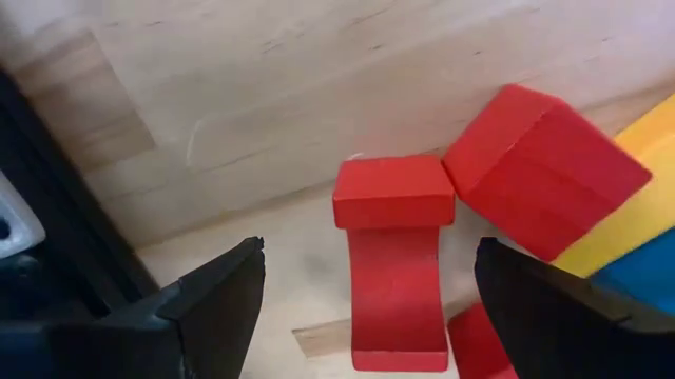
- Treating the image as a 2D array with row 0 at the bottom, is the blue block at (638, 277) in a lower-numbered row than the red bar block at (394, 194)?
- yes
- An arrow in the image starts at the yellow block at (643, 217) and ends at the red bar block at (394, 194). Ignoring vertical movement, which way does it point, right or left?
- left
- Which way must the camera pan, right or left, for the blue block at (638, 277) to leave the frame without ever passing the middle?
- left
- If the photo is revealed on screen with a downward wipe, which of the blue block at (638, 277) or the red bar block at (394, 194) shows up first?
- the red bar block
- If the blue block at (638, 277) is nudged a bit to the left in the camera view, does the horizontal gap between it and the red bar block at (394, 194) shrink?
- yes
